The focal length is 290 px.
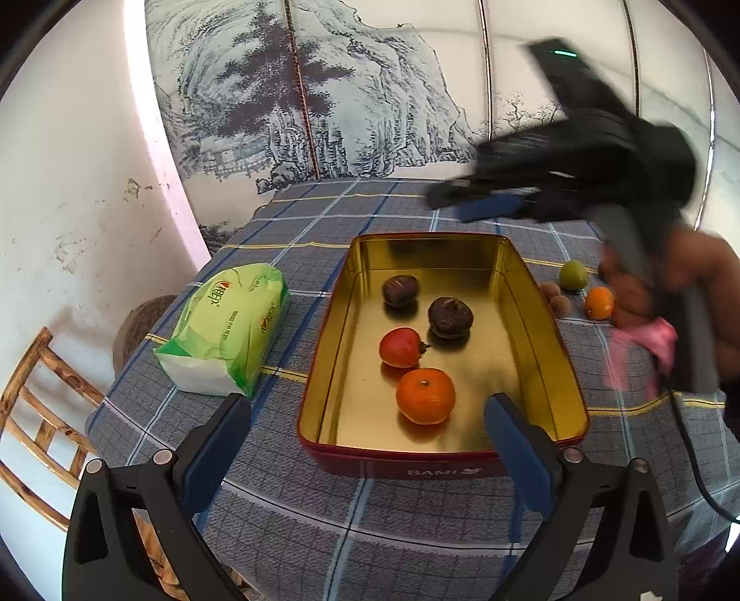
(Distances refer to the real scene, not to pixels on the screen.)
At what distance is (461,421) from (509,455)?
4.53 inches

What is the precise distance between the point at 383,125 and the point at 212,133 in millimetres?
511

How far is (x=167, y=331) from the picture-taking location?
29.9 cm

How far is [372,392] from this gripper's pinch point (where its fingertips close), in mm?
90

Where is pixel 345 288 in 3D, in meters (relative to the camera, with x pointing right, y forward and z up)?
(-0.022, 0.274, 0.025)

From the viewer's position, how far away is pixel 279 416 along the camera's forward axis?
20.7cm

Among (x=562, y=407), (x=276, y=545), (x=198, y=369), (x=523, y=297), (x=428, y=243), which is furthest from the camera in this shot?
(x=428, y=243)

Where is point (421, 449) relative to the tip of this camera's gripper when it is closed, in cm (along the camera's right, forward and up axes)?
(3.7, 4.6, -5.7)

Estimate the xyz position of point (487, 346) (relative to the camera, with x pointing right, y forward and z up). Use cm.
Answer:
(10.6, 23.7, -2.9)

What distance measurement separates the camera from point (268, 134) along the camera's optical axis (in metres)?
0.651

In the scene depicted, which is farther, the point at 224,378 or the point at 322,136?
the point at 322,136

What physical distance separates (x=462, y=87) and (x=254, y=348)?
0.764 m

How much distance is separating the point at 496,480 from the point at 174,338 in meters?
0.265

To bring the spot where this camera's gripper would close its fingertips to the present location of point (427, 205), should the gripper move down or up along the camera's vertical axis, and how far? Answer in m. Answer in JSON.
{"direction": "up", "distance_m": 0.111}

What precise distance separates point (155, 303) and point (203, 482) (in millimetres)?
916

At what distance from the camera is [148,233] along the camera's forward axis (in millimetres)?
723

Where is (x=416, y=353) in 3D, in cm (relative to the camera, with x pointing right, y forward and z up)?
(3.7, 21.5, -3.0)

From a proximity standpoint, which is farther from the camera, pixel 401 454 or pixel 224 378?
pixel 224 378

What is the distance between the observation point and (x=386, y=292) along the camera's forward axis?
11.00 inches

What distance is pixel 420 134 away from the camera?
639 millimetres

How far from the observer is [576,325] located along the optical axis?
0.237m

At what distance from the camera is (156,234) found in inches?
29.85

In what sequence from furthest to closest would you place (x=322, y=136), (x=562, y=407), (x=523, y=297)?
1. (x=322, y=136)
2. (x=523, y=297)
3. (x=562, y=407)

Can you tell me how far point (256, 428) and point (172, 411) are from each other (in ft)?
0.326

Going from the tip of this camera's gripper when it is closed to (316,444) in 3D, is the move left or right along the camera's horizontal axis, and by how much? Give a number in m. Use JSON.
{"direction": "left", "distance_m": 0.027}

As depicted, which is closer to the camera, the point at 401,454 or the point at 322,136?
the point at 401,454

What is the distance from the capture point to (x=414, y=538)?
131 mm
